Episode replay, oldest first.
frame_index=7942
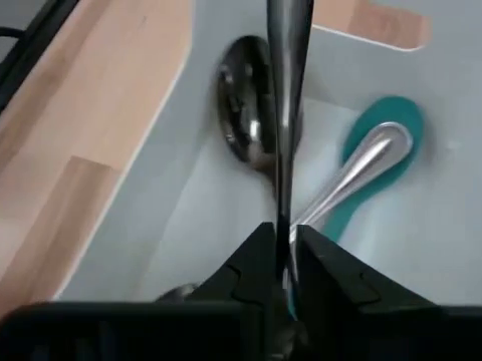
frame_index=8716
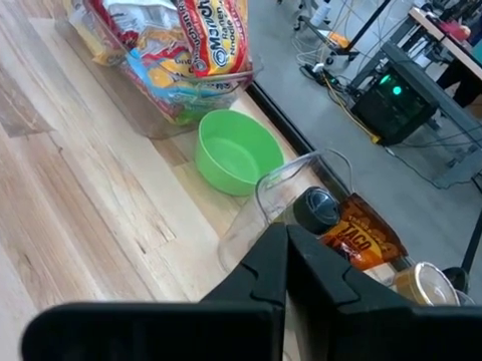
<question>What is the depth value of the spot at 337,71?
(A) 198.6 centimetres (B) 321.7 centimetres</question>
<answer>B</answer>
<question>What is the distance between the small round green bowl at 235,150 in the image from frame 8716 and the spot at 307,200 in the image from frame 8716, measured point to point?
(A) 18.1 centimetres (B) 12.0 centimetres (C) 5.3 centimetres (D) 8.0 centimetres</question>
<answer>A</answer>
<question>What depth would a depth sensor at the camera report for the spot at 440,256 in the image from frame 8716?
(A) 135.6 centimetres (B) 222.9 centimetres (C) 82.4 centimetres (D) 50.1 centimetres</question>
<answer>B</answer>
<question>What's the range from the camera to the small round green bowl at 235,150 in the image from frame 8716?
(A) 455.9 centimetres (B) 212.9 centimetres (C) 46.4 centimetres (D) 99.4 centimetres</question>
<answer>C</answer>
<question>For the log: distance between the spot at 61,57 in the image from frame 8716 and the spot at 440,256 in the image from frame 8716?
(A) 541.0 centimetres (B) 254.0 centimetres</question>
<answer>B</answer>
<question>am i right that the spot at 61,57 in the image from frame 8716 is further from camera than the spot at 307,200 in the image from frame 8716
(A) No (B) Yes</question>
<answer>B</answer>
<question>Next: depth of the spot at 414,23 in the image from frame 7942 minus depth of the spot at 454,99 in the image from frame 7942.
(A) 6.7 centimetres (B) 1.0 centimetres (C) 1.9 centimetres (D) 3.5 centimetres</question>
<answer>A</answer>
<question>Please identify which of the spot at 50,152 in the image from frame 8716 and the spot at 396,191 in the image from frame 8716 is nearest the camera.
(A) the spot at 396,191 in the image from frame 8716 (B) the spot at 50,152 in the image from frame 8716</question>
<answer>B</answer>
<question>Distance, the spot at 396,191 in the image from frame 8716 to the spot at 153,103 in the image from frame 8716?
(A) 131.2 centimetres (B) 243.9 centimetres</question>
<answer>B</answer>
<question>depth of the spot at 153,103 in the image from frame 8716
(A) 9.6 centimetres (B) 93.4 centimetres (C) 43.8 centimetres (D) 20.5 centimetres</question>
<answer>C</answer>
